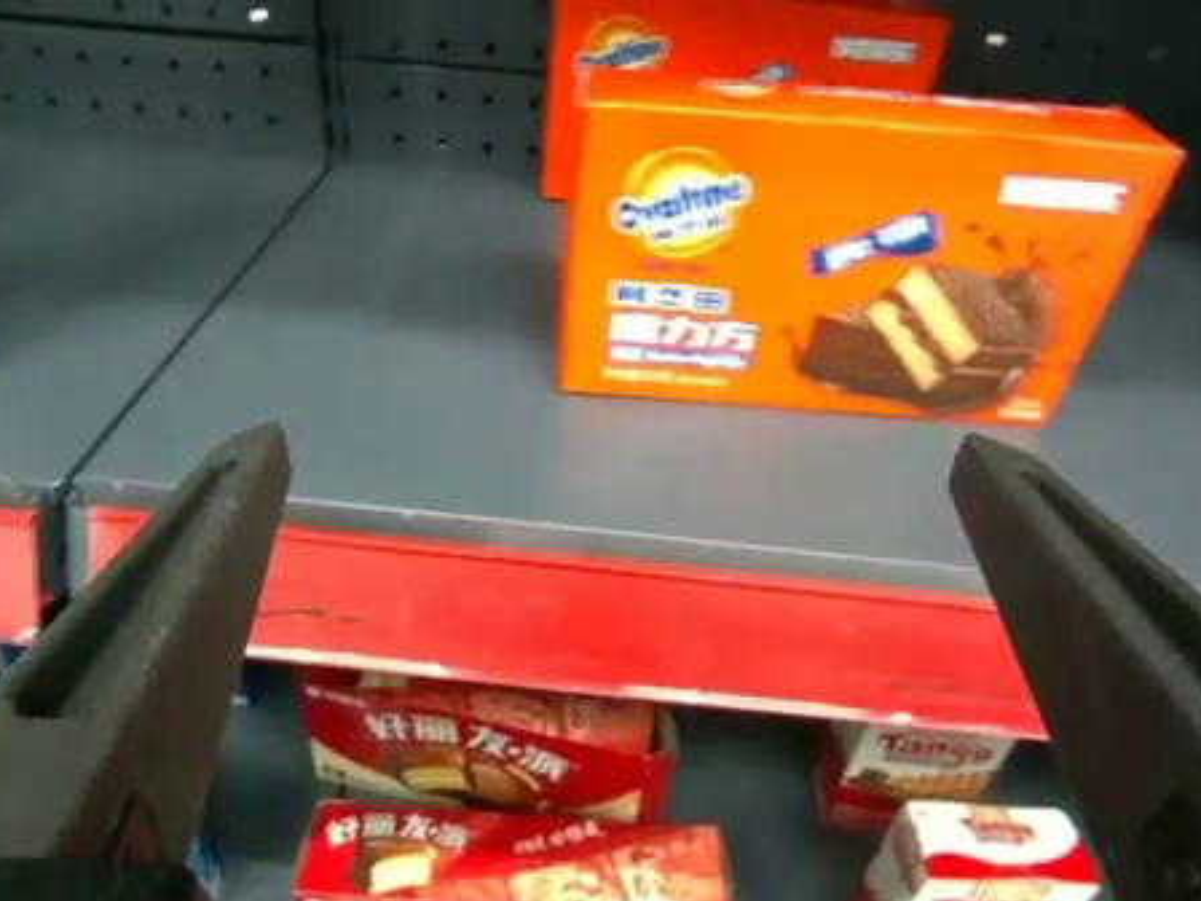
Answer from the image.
Question: What does the orange box near (x=851, y=250) measure lengthwise? (in m)
Answer: 0.170 m

Question: width of the orange box near (x=851, y=250)? (in m)
Answer: 0.101 m

Question: the depth at the orange box near (x=851, y=250)? (in m)
Answer: 0.272 m

